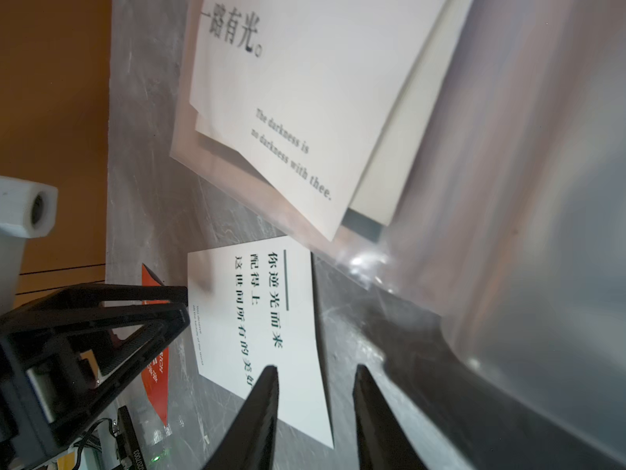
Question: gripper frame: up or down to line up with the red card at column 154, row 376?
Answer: down

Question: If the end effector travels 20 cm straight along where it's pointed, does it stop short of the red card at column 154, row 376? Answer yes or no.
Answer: no

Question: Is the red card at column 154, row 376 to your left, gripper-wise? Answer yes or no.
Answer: yes

